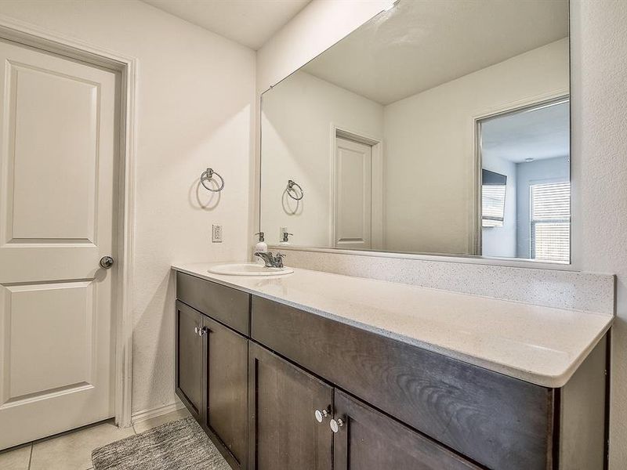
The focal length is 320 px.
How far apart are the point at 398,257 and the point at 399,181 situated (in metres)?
0.33

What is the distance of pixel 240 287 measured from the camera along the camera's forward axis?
48.6 inches

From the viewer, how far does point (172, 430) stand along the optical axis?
5.63 ft

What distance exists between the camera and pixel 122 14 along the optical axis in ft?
5.67

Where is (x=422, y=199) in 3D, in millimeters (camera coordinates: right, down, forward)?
(446, -147, 1354)

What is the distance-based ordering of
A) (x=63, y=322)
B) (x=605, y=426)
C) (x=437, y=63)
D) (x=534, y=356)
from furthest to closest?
(x=63, y=322) > (x=437, y=63) > (x=605, y=426) > (x=534, y=356)

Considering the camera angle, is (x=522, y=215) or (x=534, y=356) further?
(x=522, y=215)

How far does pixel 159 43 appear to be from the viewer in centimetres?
184

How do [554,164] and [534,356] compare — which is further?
[554,164]

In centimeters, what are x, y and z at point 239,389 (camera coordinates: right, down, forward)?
(-29, 60, 125)

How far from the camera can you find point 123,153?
68.7 inches

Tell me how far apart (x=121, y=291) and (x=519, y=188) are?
1.91 meters

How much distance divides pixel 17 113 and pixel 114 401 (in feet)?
5.16

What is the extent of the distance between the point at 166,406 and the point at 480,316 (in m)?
1.84

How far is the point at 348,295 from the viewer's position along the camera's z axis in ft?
3.58

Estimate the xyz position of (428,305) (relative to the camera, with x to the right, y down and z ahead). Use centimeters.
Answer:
(34, 21, 97)

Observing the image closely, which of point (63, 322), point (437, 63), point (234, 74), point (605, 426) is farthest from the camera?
point (234, 74)

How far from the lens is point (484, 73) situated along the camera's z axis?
1.17 meters

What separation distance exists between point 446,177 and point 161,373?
1849 millimetres

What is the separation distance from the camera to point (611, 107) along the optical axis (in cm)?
91

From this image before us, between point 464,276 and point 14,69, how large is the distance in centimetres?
221

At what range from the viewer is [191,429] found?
68.3 inches

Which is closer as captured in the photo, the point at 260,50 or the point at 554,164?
the point at 554,164
